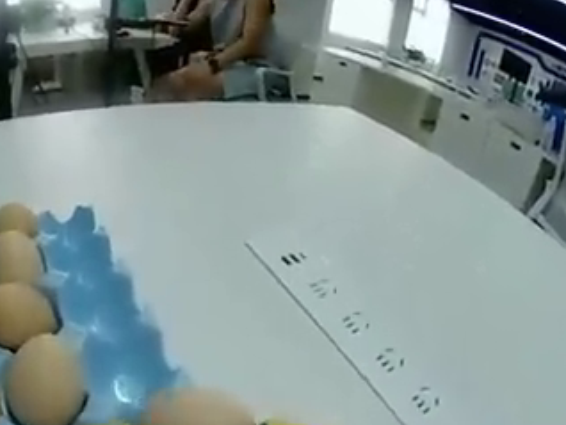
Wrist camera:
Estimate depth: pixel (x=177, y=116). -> around 64 cm
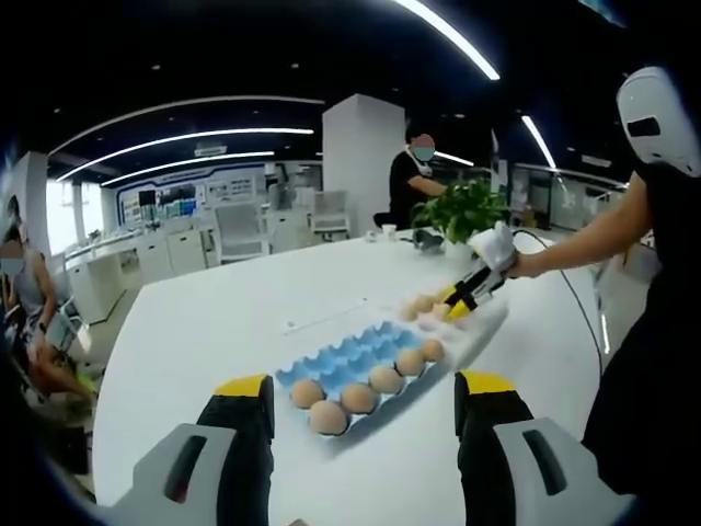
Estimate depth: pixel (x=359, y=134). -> around 311 cm
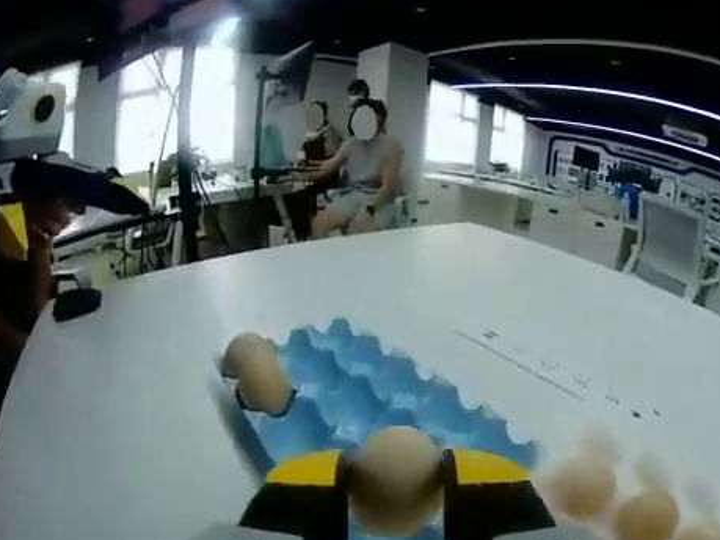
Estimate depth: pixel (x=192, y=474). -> around 18 cm
